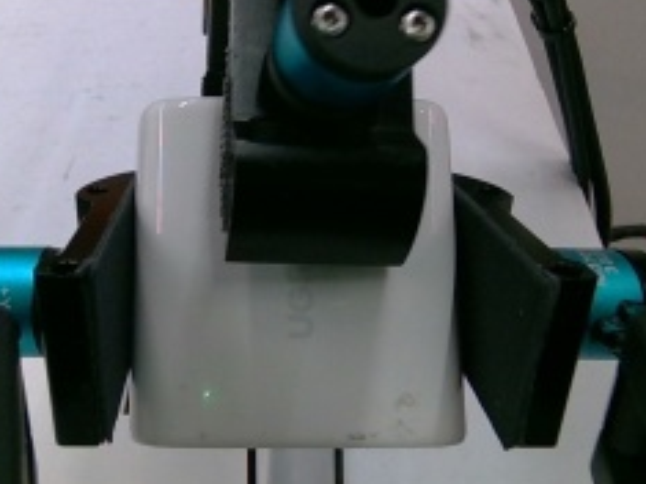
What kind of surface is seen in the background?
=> A plain white surface
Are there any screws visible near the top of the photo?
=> Yes, there are
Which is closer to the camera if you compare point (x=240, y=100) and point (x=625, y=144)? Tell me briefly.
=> Closer: point (x=240, y=100)
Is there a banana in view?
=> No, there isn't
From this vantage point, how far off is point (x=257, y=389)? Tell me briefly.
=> 8.6 centimetres or so.
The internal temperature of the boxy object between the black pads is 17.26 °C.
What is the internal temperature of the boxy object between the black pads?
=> Its internal temperature is 17.26 °C.
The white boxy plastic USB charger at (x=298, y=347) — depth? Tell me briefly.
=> 8.6 centimetres from the camera.
